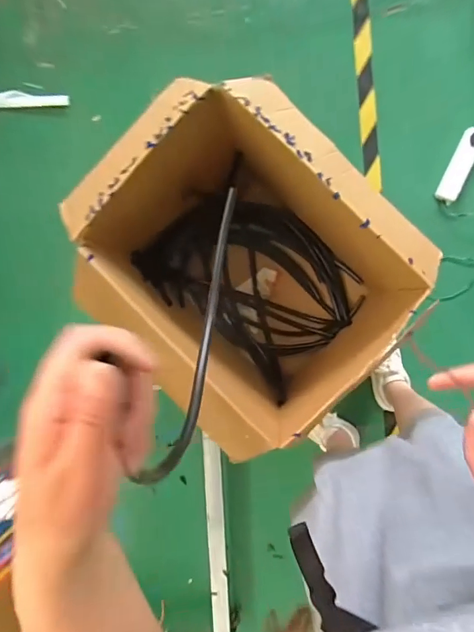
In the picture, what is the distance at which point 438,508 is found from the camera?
1.580ft

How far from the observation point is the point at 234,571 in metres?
1.226

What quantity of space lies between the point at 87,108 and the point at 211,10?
449mm

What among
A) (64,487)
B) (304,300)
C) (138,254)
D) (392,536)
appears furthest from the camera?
(304,300)

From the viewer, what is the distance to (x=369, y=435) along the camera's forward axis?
1.161 meters

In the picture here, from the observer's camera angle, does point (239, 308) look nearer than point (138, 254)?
No

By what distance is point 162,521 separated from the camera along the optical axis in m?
1.253

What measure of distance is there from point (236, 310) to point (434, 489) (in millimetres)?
760

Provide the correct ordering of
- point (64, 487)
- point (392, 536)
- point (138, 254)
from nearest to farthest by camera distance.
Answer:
point (64, 487), point (392, 536), point (138, 254)

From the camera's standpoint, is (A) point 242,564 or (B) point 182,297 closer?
(B) point 182,297

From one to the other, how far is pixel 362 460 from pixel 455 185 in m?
0.796

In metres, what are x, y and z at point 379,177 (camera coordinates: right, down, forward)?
(0.379, -0.369, 1.156)

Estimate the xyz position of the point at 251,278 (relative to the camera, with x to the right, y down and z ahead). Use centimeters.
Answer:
(4.2, -10.2, 119.6)

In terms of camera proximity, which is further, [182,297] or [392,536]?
[182,297]

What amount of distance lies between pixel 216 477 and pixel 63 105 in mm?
1104

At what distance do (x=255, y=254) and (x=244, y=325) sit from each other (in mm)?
197

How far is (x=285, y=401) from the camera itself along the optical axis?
1.019m

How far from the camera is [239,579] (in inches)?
48.03

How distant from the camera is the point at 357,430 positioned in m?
1.155

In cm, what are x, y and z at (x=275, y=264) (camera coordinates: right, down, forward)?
(10.4, -13.9, 118.1)

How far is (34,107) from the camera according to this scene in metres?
1.214

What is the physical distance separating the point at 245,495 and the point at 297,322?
1.668 feet

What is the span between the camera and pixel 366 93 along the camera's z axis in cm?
116.5
